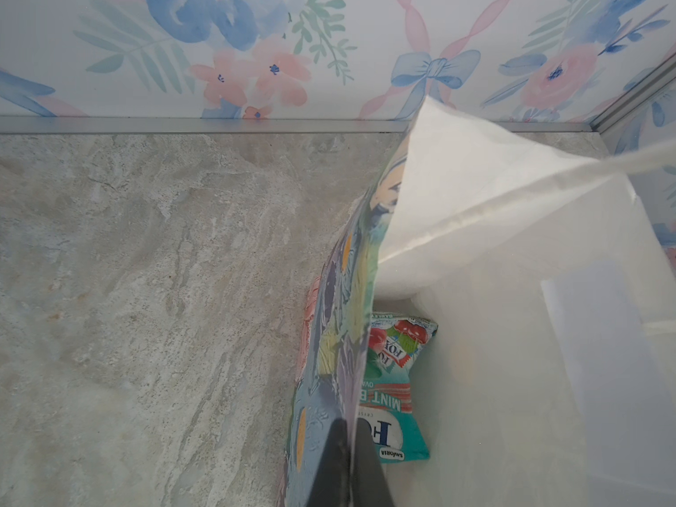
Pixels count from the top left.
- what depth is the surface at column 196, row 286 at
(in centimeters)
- Approximately 33 centimeters.
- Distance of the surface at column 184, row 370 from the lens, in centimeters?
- Depth: 30 centimeters.
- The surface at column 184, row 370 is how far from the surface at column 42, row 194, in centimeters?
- I get 23 centimeters.
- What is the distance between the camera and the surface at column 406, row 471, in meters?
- The camera is 0.28 meters from the surface at column 406, row 471.
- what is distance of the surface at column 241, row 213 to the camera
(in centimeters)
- Roughly 37 centimeters.
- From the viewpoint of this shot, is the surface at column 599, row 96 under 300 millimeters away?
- No
